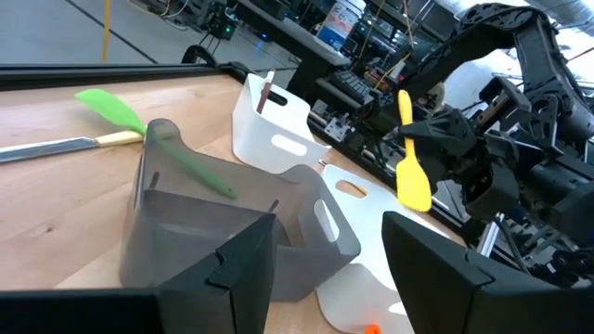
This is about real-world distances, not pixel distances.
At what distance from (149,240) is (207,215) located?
135 millimetres

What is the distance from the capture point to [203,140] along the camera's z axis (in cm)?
44.8

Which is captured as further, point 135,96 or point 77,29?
point 77,29

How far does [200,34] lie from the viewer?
415.4 centimetres

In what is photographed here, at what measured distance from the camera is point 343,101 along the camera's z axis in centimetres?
105.0

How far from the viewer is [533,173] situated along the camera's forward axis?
34.5cm

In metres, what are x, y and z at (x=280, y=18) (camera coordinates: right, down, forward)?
(-0.068, -0.556, 1.096)

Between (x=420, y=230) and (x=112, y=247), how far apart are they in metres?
0.246

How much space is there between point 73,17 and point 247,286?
344.1 cm

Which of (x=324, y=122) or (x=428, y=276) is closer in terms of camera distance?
(x=428, y=276)

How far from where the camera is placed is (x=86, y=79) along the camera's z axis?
0.391 metres

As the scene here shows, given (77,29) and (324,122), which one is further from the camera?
(77,29)

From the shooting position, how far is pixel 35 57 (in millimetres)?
1828

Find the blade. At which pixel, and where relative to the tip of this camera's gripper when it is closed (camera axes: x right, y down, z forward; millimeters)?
(414, 181), offset (120, -6, 229)

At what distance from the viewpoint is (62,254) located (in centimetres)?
21.6

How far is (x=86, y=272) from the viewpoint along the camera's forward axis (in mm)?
215

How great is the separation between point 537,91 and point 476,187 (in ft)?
0.521

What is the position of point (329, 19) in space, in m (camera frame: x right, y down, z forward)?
(0.112, -0.571, 1.132)
